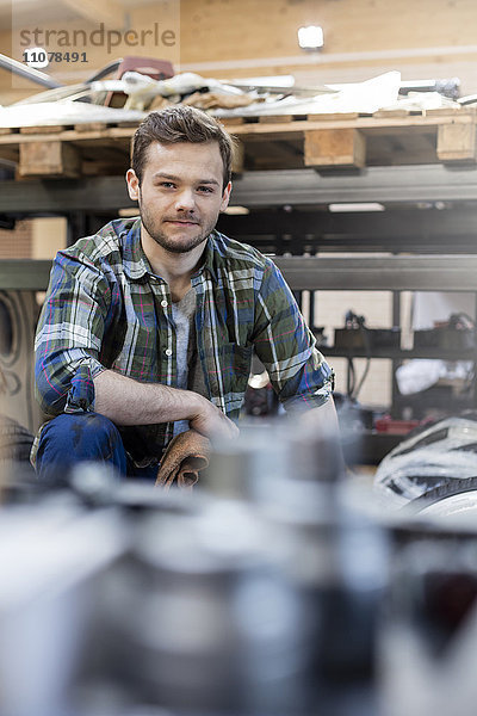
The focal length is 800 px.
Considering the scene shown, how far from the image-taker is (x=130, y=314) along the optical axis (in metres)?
2.23

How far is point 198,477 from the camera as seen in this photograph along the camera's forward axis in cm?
192

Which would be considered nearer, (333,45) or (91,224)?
(91,224)

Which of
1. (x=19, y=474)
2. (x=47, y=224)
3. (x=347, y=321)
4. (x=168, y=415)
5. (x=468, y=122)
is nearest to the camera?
(x=19, y=474)

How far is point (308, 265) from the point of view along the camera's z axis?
266 centimetres

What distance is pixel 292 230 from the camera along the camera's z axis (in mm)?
4184

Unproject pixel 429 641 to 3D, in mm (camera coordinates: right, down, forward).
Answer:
(120, 178, 502)

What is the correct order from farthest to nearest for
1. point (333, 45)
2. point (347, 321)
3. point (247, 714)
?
point (333, 45) > point (347, 321) > point (247, 714)

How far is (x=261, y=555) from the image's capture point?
1.59 feet

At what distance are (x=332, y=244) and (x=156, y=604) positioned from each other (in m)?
4.24

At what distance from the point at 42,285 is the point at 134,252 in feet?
2.12

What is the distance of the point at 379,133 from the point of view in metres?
2.68

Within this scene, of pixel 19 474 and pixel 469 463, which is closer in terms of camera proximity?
pixel 19 474

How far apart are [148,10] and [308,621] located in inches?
280

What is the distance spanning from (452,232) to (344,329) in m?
0.82

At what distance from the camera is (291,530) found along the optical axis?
0.50m

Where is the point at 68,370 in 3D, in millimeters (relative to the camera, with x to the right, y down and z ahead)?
(-426, 31, 2008)

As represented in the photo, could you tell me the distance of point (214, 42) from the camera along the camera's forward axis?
702 centimetres

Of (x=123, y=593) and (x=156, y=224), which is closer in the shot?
(x=123, y=593)

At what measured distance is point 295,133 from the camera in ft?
8.78

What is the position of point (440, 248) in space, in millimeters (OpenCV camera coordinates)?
(1150, -621, 4551)

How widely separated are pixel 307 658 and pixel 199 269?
190cm

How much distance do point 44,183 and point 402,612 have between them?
103 inches
